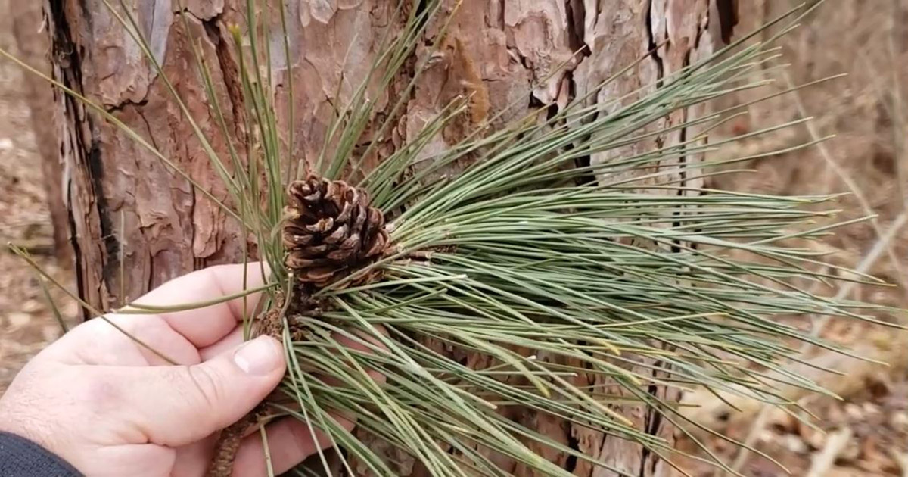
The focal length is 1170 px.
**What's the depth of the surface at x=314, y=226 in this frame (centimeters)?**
42.1

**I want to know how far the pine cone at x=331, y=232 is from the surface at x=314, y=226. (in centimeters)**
0.7

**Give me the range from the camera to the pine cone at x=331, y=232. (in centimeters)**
42.5

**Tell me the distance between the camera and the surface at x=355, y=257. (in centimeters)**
44.2

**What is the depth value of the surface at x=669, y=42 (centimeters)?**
52.1

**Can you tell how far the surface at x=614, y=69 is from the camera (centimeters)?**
50.8

